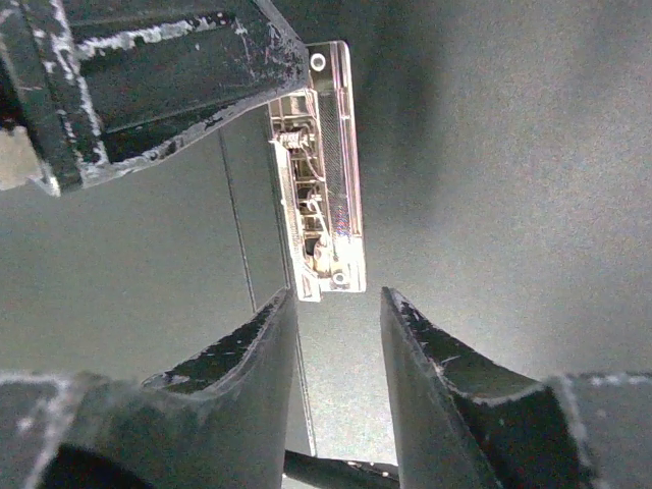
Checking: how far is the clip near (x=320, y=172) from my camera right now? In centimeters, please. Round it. about 18cm
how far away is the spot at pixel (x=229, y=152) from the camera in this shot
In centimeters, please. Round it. about 18cm
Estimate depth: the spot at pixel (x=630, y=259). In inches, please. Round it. about 6in
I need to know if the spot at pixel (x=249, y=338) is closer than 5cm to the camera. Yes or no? no
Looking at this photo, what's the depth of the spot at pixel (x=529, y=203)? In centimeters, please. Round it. about 16cm
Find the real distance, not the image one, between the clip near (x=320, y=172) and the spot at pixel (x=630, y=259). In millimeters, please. about 124mm
